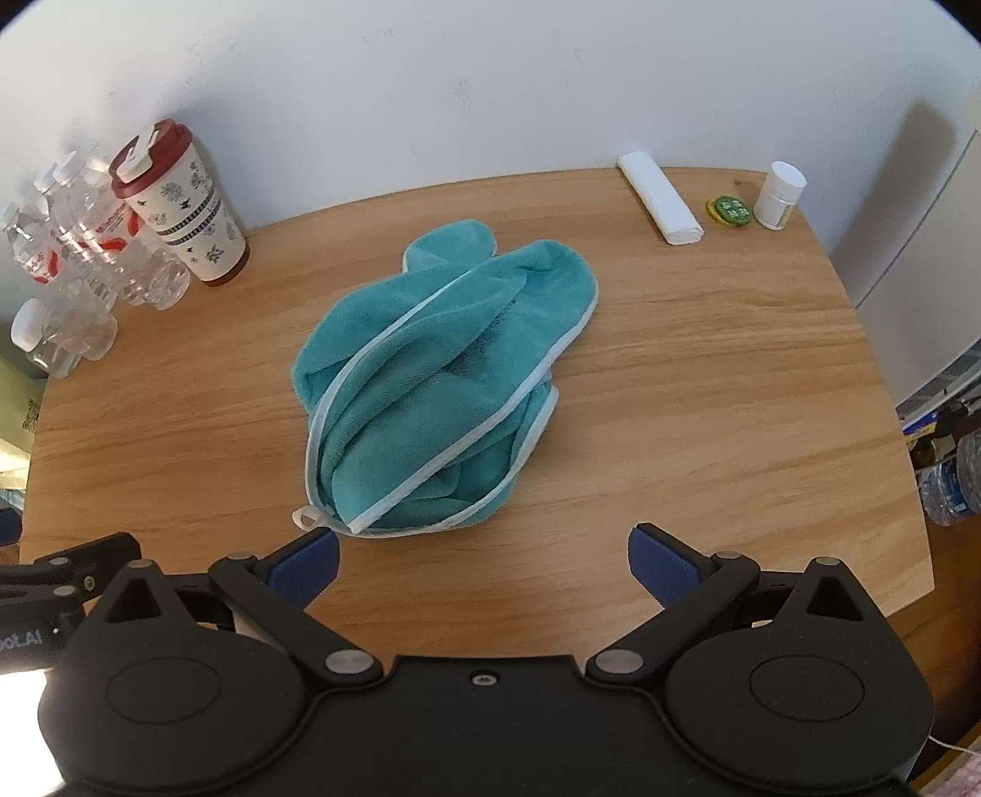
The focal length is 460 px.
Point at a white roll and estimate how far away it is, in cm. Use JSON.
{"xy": [660, 200], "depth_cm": 37.7}
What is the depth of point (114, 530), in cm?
32.8
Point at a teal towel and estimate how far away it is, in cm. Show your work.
Pixel: (442, 381)
Edges: (310, 336), (543, 431)
Apparent size = √((543 - 310)² + (431 - 336)²) = 252 px
Actual size ≈ 16.6 cm
Depth = focal length × actual size / apparent size = 460 × 16.6 / 252 = 30.3 cm
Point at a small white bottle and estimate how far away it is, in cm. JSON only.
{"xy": [779, 195], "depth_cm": 34.0}
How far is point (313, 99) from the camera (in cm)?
30.8
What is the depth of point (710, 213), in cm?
38.8
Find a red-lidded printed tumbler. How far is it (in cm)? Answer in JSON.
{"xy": [183, 208], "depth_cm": 30.8}
